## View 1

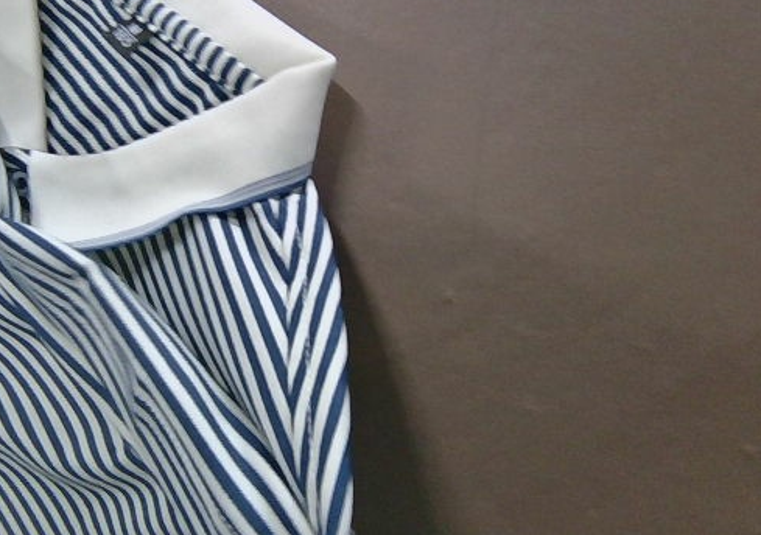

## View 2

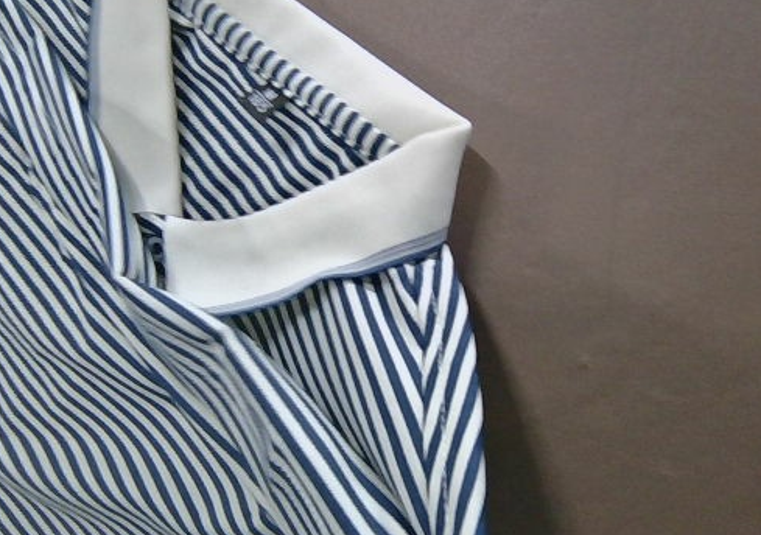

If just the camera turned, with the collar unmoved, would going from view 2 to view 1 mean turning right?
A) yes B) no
A
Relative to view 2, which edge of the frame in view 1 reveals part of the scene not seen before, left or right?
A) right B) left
A
